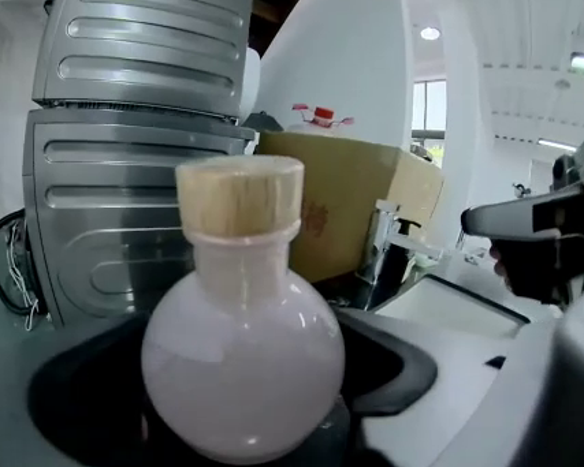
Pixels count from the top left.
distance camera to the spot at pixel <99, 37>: 17.7cm
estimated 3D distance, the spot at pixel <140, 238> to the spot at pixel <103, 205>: 11.1cm
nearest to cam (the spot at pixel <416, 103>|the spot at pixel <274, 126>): the spot at pixel <274, 126>
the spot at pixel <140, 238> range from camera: 38.3cm
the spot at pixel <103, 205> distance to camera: 30.9cm
